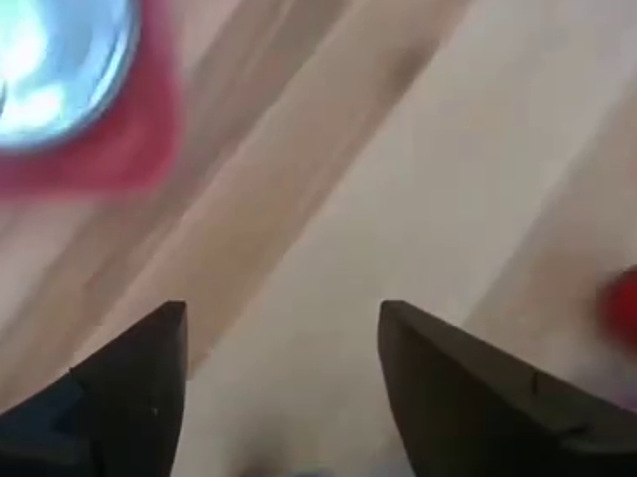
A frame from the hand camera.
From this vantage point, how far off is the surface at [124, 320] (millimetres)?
221 millimeters
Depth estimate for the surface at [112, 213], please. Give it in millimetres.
216 millimeters
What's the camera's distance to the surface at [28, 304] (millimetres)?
207 millimeters
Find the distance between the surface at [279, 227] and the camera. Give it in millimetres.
241 millimeters
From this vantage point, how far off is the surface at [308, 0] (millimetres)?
238 millimeters
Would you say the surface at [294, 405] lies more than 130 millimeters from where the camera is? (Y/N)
Y
